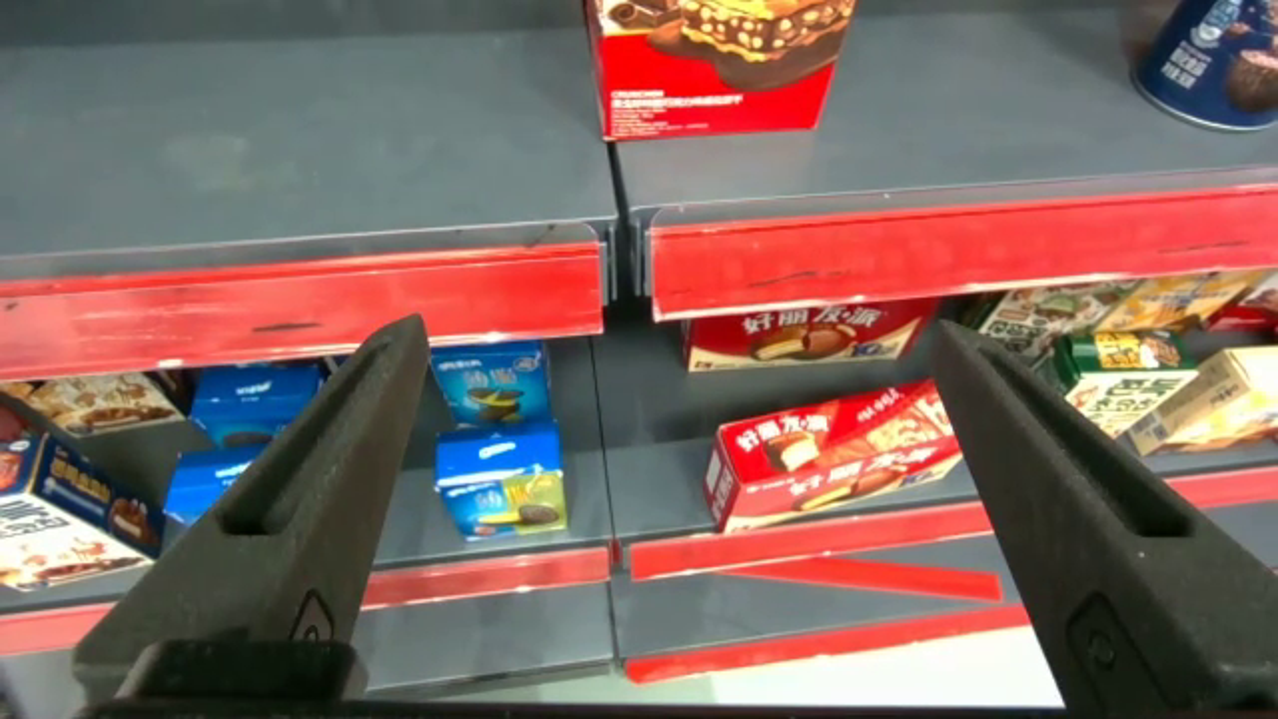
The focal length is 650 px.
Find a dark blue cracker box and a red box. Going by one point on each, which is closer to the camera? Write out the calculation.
Dark blue cracker box: pixel (500, 470), depth ≈ 53.0 cm
Red box: pixel (711, 66), depth ≈ 26.5 cm
Compare the depths: 26.5 < 53.0
Answer: red box
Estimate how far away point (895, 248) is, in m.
0.284
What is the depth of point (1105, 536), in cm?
7.8
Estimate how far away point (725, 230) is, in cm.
27.0
